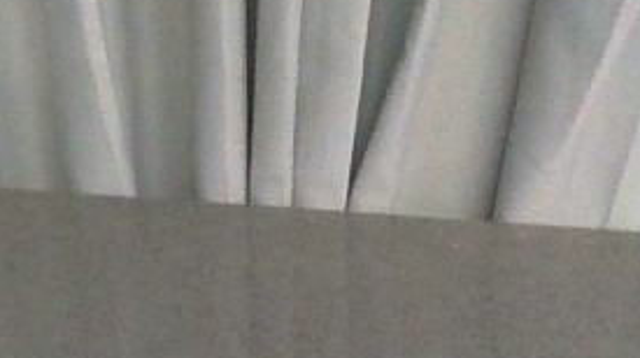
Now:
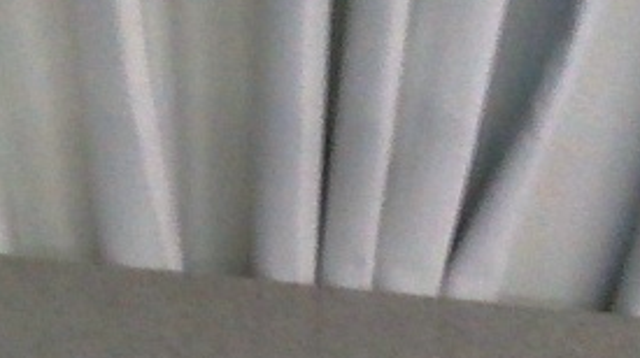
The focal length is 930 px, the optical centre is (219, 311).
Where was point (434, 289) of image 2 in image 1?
[341, 204]
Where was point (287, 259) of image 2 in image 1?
[220, 185]
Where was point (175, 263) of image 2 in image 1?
[129, 191]
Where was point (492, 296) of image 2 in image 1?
[387, 208]
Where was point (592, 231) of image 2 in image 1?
[470, 153]
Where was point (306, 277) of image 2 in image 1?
[236, 199]
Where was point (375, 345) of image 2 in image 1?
[289, 245]
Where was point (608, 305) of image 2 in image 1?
[486, 217]
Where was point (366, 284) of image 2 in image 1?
[286, 203]
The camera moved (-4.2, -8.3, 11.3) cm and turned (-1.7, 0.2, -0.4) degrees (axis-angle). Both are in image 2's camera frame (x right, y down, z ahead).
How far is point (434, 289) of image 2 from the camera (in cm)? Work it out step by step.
Same point in image 1: (341, 204)
Lens distortion: small
Corrected for the turn = (341, 204) rotated by (1.7, -0.2, 0.4) degrees = (339, 177)
Parallax in y = 177 - 289 = -112 px
Pixels from centre = 177 - 311 = -134 px
Depth = (focal length * move down - pixels from centre * move ahead) / parallax = (930 * (-8.3) - (-134) * 11.3) / (-112) = (-7719 - (-1514.2)) / (-112) = -6204.8 / (-112) = 55.4 cm
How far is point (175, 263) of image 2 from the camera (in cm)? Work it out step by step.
Same point in image 1: (129, 191)
Lens distortion: small
Corrected for the turn = (129, 191) rotated by (1.7, -0.2, 0.4) degrees = (126, 162)
Parallax in y = 162 - 263 = -101 px
Pixels from centre = 162 - 311 = -149 px
Depth = (focal length * move down - pixels from centre * move ahead) / parallax = (930 * (-8.3) - (-149) * 11.3) / (-101) = (-7719 - (-1683.7)) / (-101) = -6035.3 / (-101) = 59.8 cm
